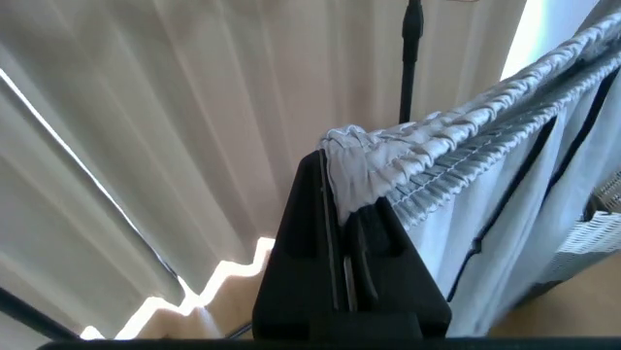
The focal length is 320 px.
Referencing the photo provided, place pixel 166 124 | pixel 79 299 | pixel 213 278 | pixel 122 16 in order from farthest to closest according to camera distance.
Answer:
pixel 213 278
pixel 79 299
pixel 166 124
pixel 122 16

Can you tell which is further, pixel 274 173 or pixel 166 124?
pixel 274 173

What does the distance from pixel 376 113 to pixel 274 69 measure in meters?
0.371

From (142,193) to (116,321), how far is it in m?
0.485

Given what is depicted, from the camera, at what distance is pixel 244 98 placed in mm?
748

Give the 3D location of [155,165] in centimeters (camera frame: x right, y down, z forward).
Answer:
(-35.9, -1.0, 77.8)

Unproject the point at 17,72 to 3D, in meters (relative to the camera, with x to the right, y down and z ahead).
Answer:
(-0.466, -0.157, 0.531)

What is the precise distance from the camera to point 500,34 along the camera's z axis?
3.546 ft

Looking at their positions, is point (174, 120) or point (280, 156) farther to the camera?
point (280, 156)

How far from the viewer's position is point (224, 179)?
0.879 m

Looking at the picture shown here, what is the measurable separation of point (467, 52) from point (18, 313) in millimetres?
1248

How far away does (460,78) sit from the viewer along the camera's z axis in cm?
110.5

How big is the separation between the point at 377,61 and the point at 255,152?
0.412 meters

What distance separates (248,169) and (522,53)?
103.1 cm

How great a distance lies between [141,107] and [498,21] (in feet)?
3.577

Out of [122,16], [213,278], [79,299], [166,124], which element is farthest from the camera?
[213,278]

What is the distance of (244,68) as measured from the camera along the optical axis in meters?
0.709

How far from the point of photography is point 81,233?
31.74 inches

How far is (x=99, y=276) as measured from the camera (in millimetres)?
889

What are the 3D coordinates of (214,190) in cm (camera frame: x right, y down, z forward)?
(-24.1, 5.3, 86.5)

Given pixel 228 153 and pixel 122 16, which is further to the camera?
pixel 228 153

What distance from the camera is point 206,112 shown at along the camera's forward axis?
75.8 centimetres

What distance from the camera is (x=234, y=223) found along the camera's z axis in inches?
38.17
